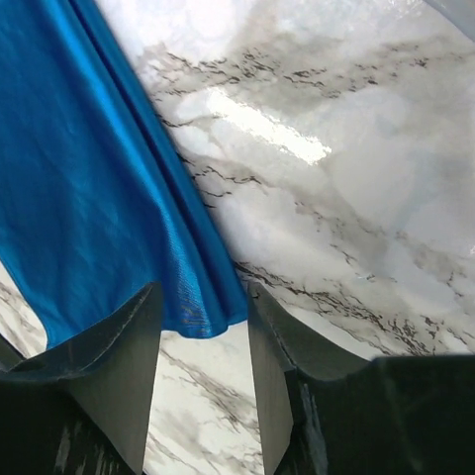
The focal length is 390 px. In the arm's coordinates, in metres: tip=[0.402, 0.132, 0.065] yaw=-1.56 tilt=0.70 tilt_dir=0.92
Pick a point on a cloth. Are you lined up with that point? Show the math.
Cloth: at (33, 126)
Where the gripper would land if it went straight down: (261, 243)
Error right in the picture ≈ -0.160 m
Error up in the picture ≈ 0.042 m
Picture right, in the arm's axes = (cos(yaw), sin(yaw)) = (cos(-1.56), sin(-1.56)) = (0.011, -1.000)
Picture up, in the arm's axes = (-sin(yaw), cos(yaw)) = (1.000, 0.011)
Move = error right × picture right + error up × picture up = -0.160 × (0.011, -1.000) + 0.042 × (1.000, 0.011) = (0.040, 0.160) m
Target = tip + move = (0.402, 0.132) + (0.040, 0.160) = (0.442, 0.292) m
Length of the move = √(0.040² + 0.160²) = 0.165 m
Lined up (within 0.02 m)? 0.165 ≥ 0.02, so no
